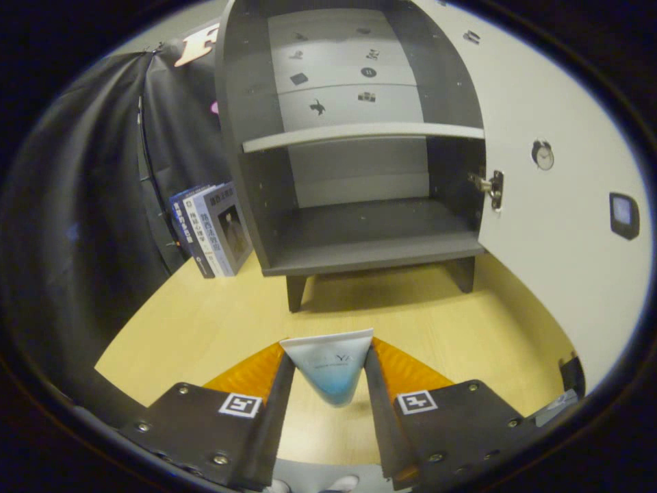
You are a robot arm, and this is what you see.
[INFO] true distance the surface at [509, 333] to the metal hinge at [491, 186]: 268mm
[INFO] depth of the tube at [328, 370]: 116mm
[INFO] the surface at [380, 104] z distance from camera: 411mm
